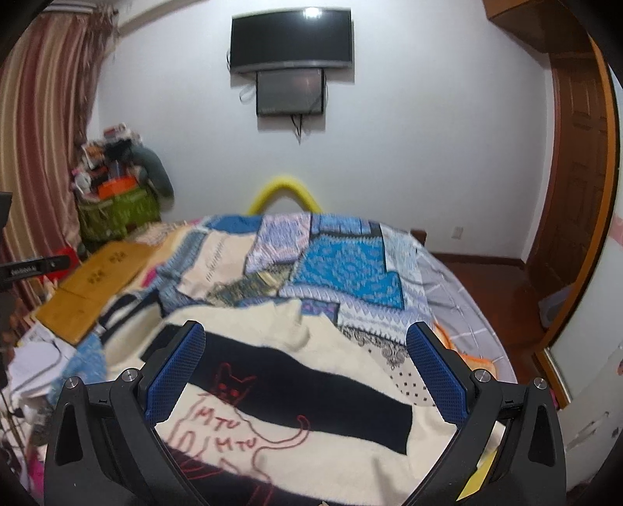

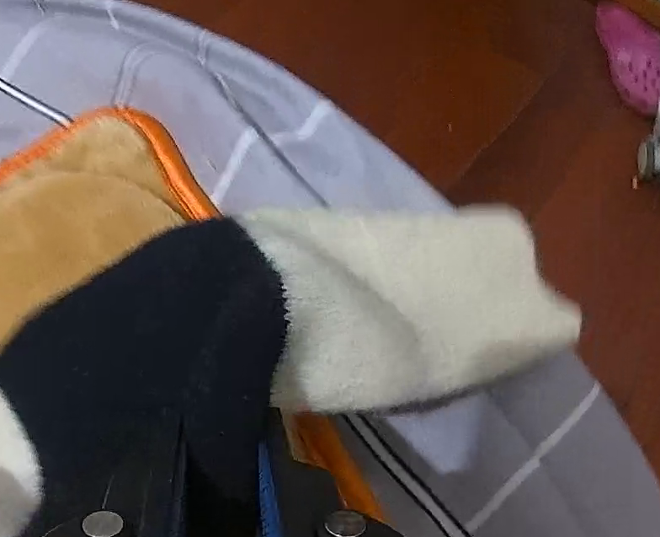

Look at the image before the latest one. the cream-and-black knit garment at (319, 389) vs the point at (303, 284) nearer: The cream-and-black knit garment at (319, 389)
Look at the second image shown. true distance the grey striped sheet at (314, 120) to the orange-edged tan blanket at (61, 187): 0.116 m
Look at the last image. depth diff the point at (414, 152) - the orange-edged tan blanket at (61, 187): 0.562 m
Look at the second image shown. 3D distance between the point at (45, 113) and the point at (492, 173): 0.623 m
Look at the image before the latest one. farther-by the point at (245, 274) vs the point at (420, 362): 0.530 m
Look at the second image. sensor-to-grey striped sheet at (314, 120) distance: 0.229 m
